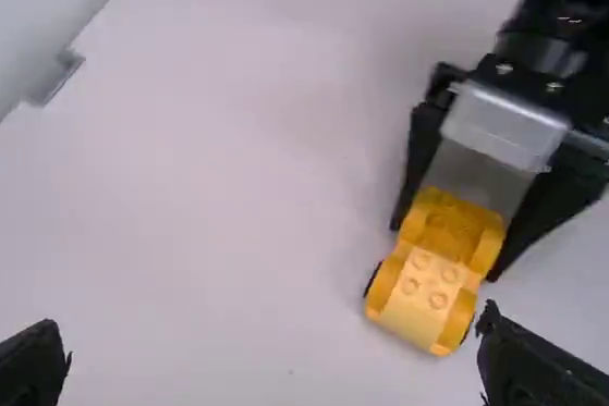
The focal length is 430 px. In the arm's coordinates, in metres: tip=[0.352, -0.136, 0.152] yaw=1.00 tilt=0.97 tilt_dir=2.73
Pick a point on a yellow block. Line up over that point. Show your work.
Yellow block: pixel (421, 296)
Spot straight below the gripper: (341, 387)
Error right in the picture ≈ 0.051 m
Error up in the picture ≈ 0.043 m
Picture right, in the arm's axes = (cos(yaw), sin(yaw)) = (cos(1.00), sin(1.00)) = (0.540, 0.841)
Picture up, in the arm's axes = (-sin(yaw), cos(yaw)) = (-0.841, 0.540)
Move = error right × picture right + error up × picture up = 0.051 × (0.540, 0.841) + 0.043 × (-0.841, 0.540) = (-0.009, 0.066) m
New position = tip + move = (0.352, -0.136) + (-0.009, 0.066) = (0.343, -0.070) m
Distance to move = √((-0.009)² + 0.066²) = 0.067 m
Lined up before the move (within 0.02 m)? 0.067 ≥ 0.02, so no
